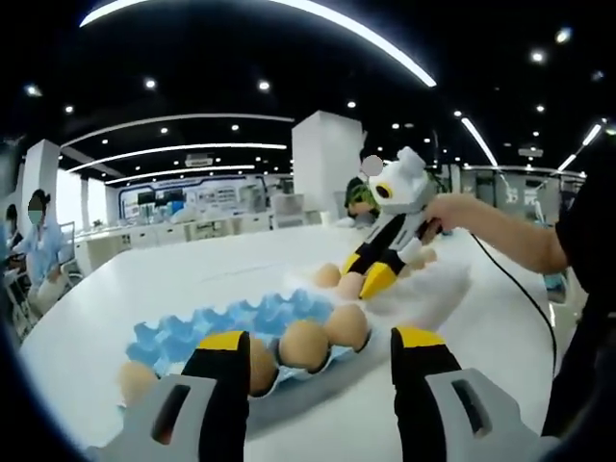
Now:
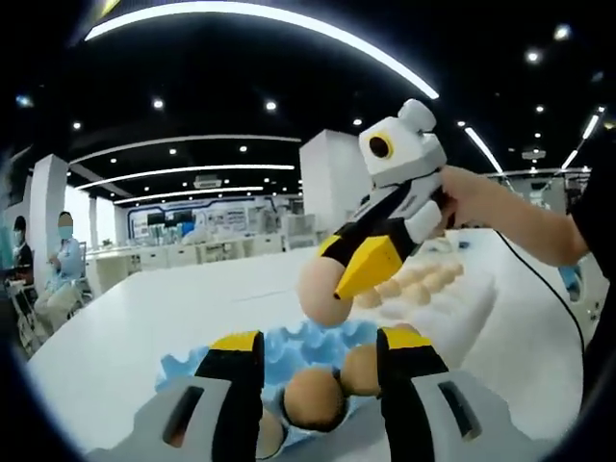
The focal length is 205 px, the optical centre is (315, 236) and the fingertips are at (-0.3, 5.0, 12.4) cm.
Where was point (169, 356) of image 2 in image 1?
[143, 324]
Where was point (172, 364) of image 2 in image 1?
[144, 330]
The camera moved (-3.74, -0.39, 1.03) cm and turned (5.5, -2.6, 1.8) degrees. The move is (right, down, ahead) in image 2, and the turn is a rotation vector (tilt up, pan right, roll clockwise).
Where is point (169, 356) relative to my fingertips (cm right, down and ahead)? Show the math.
Same point in image 1: (143, 324)
Lens distortion: too large to triangulate
Estimated depth ≈ 14.9 cm
Right of the camera ≈ -15.7 cm
Down from the camera ≈ 13.0 cm
Offset = (right, down, depth) − fingertips = (-15.7, 13.0, 14.9) − (-0.3, 5.0, 12.4) = (-15.4, 8.0, 2.5) cm
Between the fingers? no
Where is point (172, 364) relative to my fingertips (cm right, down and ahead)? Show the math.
Same point in image 1: (144, 330)
Lens distortion: too large to triangulate
Estimated depth ≈ 14.2 cm
Right of the camera ≈ -14.9 cm
Down from the camera ≈ 13.4 cm
Offset = (right, down, depth) − fingertips = (-14.9, 13.4, 14.2) − (-0.3, 5.0, 12.4) = (-14.6, 8.4, 1.8) cm
Between the fingers? no
